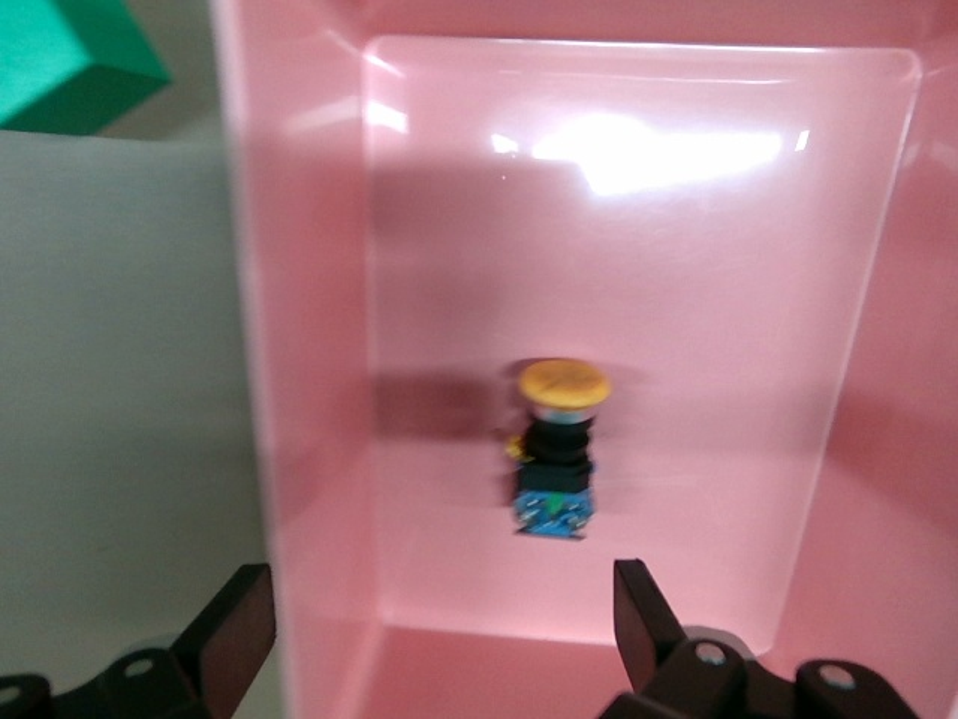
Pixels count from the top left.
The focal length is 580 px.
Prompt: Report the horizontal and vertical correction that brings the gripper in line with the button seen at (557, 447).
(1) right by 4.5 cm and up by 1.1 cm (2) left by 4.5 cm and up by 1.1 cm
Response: 1

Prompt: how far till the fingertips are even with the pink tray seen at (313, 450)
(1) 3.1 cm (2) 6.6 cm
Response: 2

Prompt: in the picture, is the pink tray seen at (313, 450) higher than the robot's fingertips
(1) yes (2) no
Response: 1

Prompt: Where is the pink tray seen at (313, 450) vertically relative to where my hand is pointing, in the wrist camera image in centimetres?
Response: up by 1.8 cm

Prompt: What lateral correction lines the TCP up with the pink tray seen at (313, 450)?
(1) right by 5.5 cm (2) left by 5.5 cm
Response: 2

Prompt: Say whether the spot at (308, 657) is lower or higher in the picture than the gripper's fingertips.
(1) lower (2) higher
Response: 1

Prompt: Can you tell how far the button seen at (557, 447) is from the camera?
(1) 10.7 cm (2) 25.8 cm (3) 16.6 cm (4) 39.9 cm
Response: 2

